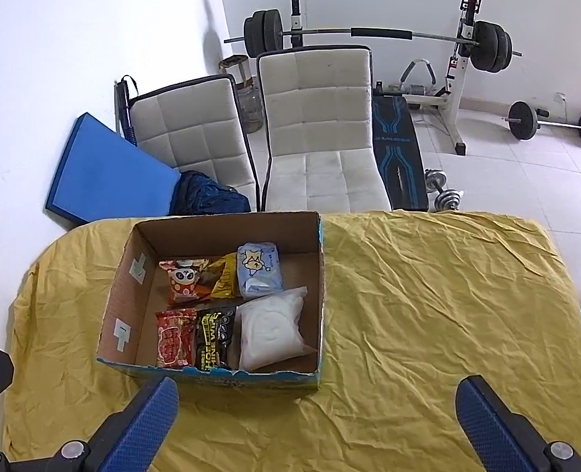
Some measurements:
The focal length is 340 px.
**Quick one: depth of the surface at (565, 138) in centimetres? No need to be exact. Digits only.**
201

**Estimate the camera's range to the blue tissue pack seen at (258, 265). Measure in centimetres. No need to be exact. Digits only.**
55

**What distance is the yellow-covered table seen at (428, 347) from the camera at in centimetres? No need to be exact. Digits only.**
49

